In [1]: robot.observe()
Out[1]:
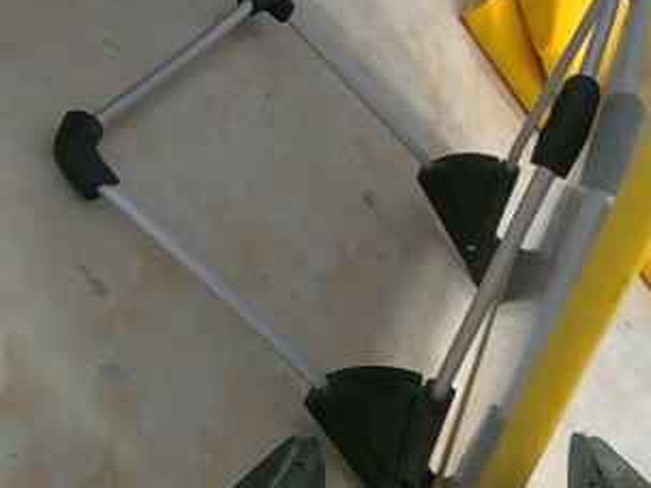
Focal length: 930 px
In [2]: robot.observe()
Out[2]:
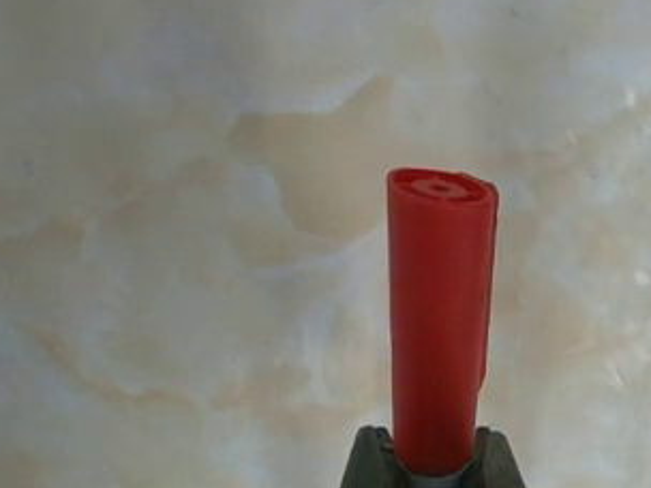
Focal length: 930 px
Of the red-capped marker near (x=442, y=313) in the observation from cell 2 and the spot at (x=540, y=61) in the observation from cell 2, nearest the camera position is the red-capped marker near (x=442, y=313) in the observation from cell 2.
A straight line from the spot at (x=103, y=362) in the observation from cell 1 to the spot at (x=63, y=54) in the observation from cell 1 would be 10 centimetres long.
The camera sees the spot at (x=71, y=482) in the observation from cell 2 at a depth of 20 centimetres.
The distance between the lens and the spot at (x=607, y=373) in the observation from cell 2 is 19 centimetres.
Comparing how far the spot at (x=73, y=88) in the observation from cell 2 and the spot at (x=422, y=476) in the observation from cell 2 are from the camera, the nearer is the spot at (x=422, y=476) in the observation from cell 2.
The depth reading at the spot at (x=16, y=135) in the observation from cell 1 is 25 centimetres.
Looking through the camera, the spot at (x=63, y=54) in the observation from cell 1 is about 28 centimetres away.
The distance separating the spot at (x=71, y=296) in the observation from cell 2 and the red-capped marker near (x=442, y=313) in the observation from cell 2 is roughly 11 centimetres.
